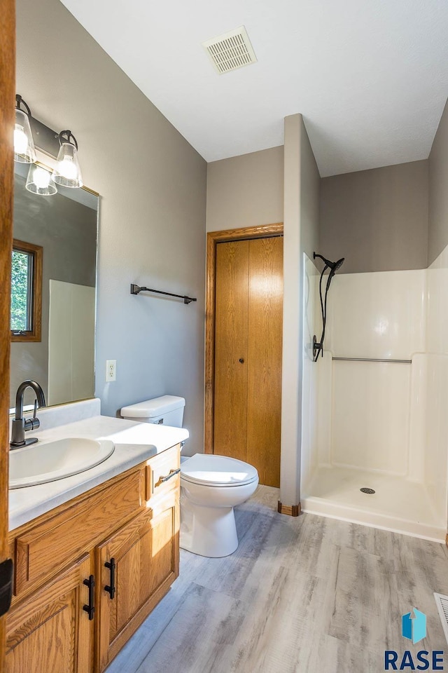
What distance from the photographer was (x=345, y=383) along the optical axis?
9.98ft

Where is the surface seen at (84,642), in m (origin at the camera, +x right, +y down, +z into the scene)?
(-0.41, 0.91, 1.00)

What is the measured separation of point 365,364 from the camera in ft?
9.74

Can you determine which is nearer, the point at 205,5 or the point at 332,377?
the point at 205,5

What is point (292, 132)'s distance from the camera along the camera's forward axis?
2250 mm

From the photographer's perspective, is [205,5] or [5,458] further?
[205,5]

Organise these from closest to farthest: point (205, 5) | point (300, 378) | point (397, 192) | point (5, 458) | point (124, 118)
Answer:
point (5, 458), point (205, 5), point (124, 118), point (300, 378), point (397, 192)

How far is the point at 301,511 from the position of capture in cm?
231

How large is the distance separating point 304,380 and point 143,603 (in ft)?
5.09

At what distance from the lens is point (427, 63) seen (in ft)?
5.91

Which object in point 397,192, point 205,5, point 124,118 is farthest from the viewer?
point 397,192

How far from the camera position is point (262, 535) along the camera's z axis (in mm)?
2023

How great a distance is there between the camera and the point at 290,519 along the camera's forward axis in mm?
2213

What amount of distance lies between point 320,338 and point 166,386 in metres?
1.49

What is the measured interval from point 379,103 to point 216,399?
2373mm

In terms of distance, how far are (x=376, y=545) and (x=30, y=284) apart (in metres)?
2.26

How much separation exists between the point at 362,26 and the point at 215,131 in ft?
3.60

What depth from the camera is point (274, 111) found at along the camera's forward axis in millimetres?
2219

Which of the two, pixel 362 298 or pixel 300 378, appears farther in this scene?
pixel 362 298

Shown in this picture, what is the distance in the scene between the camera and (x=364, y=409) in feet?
9.73

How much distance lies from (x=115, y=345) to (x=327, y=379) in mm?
2009

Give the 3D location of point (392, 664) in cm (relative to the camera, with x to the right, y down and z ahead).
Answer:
(62, 120, 124)

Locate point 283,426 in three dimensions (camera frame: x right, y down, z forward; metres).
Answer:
(0.40, 0.61, 2.29)
